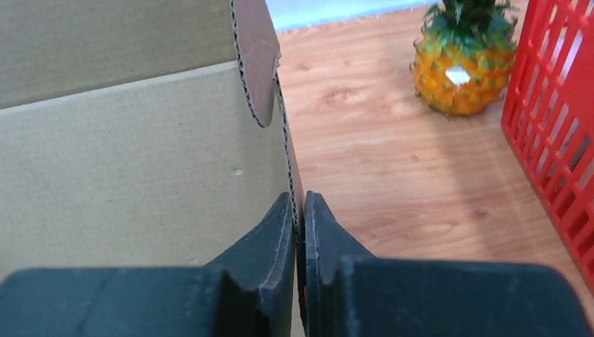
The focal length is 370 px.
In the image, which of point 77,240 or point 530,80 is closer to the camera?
point 77,240

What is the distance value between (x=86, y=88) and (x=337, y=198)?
25.6cm

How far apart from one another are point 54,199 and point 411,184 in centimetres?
30.0

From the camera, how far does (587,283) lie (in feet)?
0.963

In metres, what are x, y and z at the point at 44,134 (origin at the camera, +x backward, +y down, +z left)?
(-0.173, -0.016, 0.118)

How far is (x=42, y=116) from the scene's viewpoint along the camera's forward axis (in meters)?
0.171

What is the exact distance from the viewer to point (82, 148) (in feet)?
0.576

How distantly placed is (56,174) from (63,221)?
0.025 meters

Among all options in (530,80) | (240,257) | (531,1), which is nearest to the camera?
(240,257)

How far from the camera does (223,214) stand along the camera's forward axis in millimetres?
185

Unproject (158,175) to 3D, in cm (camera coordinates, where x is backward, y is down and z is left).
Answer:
(-18.0, 0.3, 6.7)

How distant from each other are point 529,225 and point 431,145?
0.117 m

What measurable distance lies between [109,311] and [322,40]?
20.74 inches

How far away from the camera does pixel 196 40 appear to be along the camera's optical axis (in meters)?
0.160

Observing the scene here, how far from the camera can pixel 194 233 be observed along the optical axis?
0.189 meters

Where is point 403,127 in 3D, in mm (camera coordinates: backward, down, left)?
(-414, -46, -118)

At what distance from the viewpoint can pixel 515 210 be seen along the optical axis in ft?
1.123

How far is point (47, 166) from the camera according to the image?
178 mm

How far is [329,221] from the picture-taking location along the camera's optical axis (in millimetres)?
112

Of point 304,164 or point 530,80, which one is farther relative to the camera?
point 304,164

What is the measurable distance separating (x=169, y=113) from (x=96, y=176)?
49mm

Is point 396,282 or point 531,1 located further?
point 531,1

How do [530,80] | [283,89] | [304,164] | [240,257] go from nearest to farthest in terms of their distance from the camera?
[240,257]
[530,80]
[304,164]
[283,89]
